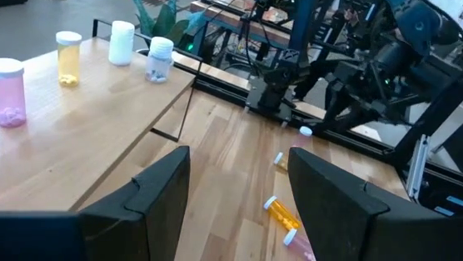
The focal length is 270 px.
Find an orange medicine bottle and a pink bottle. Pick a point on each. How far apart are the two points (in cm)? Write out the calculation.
Orange medicine bottle: pixel (278, 210), depth ≈ 44.6 cm
Pink bottle: pixel (4, 68), depth ≈ 23.0 cm
Offset in the image plane ≈ 34.6 cm
Depth offset = 44.6 - 23.0 = 21.6 cm
Distance = √(offset in the image plane² + depth offset²) = √(34.6² + 21.6²) = 40.8 cm
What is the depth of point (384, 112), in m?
0.545
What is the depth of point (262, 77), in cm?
69.5
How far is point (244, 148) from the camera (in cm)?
58.6
